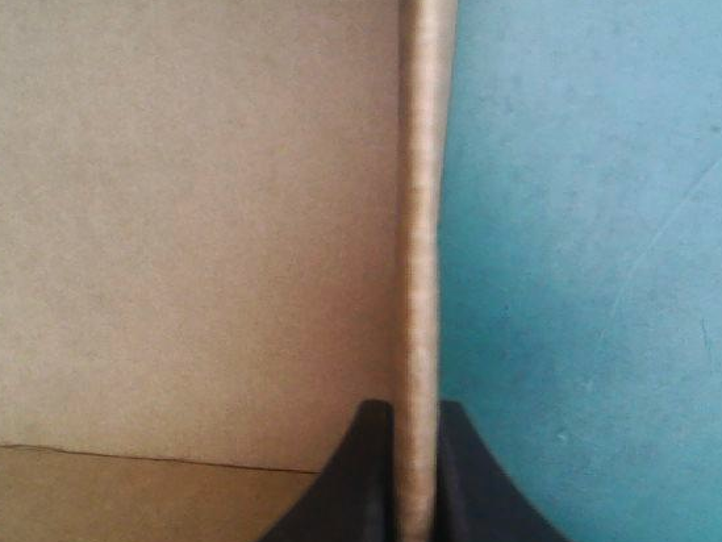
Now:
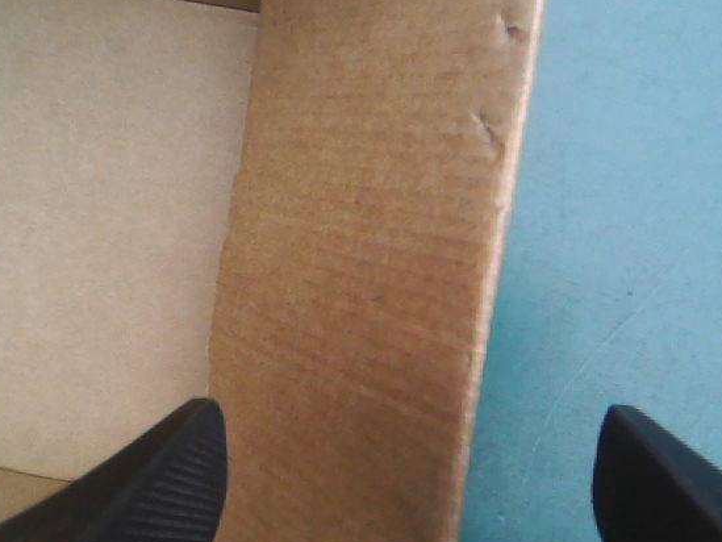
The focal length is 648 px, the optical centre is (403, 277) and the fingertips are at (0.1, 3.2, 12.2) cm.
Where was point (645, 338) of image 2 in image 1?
out of view
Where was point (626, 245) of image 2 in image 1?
[708, 62]
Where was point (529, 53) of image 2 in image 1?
out of view
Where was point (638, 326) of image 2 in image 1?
out of view
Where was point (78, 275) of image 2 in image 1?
out of view
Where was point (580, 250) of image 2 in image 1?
[644, 76]
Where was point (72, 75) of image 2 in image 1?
out of view
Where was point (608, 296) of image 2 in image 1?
[686, 137]
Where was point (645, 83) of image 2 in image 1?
out of view
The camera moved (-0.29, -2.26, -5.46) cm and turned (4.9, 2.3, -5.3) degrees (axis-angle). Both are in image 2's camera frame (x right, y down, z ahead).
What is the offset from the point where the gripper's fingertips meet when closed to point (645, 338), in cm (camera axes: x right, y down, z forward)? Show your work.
Match in image 1: out of view, so can't triangulate
Estimated depth ≈ 23.4 cm
Right of the camera = (x - centre x) * depth / focal length = (645 - 403) * 23.4 / 648 = 8.7 cm
Down from the camera = (y - centre y) * depth / focal length = (338 - 277) * 23.4 / 648 = 2.2 cm
Offset = (right, down, depth) - fingertips = (8.7, 2.2, 23.4) - (0.1, 3.2, 12.2) = (8.6, -1.0, 11.2) cm
Between the fingers? no
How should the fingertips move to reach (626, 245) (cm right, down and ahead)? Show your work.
Match in image 1: (708, 62)
Lens distortion: small
With the camera's turn undone = (708, 62) rotated by (-4.9, -2.3, 5.3) degrees = (686, 152)
Disparity in y = 152 - 245 = -93 px
Pixels from centre = 152 - 277 = -125 px
Depth = (focal length * move down - pixels from centre * move ahead) / disparity = (648 * (-2.26) - (-125) * (-5.46)) / (-93) = (-1464.48 - 682.5) / (-93) = -2146.98 / (-93) = 23.1 cm
Right of the camera = (x - centre x) * depth / focal length = (626 - 403) * 23.1 / 648 = 7.9 cm
Down from the camera = (y - centre y) * depth / focal length = (245 - 277) * 23.1 / 648 = -1.1 cm
Offset = (right, down, depth) - fingertips = (7.9, -1.1, 23.1) - (0.1, 3.2, 12.2) = (7.8, -4.3, 10.9) cm
Between the fingers? no
